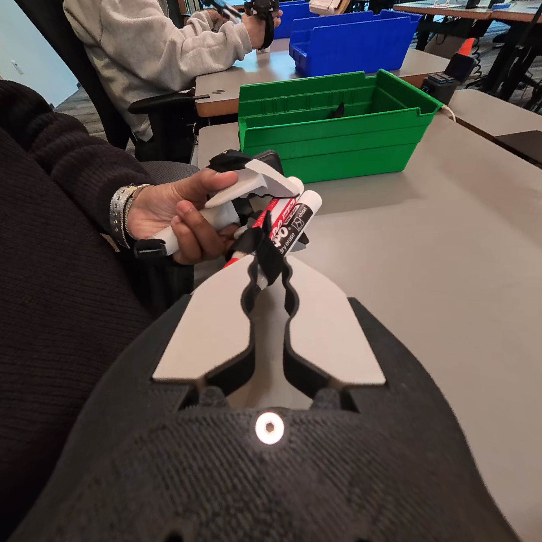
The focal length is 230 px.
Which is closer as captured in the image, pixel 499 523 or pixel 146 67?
pixel 499 523

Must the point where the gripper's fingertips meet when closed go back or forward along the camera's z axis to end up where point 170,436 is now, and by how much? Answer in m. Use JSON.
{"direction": "back", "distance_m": 0.097}

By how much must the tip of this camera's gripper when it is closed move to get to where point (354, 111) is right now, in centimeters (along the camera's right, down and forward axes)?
(18.0, -33.6, 34.2)

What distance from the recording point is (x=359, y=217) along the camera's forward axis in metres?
0.339

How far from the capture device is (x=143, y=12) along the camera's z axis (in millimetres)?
669

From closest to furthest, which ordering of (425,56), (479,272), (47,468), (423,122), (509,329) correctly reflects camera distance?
(47,468) → (509,329) → (479,272) → (423,122) → (425,56)

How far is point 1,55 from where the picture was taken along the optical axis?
2641 mm

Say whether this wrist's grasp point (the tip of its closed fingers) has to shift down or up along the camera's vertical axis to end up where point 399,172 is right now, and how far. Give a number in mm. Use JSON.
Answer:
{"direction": "up", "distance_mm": 168}

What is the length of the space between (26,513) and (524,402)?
393mm

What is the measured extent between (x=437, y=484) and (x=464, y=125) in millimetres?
724

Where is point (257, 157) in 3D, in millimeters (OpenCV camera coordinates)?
(-17, -139, 280)

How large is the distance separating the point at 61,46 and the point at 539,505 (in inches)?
49.69

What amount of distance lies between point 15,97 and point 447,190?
0.586 m

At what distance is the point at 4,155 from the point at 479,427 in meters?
0.469

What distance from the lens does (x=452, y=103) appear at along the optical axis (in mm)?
577

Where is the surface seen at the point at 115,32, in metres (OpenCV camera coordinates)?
(-0.456, -0.700, 0.666)

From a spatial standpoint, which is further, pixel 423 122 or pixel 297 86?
pixel 297 86

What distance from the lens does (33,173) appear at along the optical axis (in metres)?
0.224

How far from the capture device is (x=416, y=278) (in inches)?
10.56

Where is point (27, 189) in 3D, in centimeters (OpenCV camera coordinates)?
(-22.8, -7.6, 21.3)

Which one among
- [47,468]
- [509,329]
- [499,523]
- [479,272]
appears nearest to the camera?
[499,523]

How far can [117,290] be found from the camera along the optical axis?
244 millimetres

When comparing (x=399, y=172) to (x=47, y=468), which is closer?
(x=47, y=468)

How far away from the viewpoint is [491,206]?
1.098ft

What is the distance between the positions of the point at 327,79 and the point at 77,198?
47.6 centimetres

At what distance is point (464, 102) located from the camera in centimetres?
57.6

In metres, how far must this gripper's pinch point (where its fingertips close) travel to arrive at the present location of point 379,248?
0.212
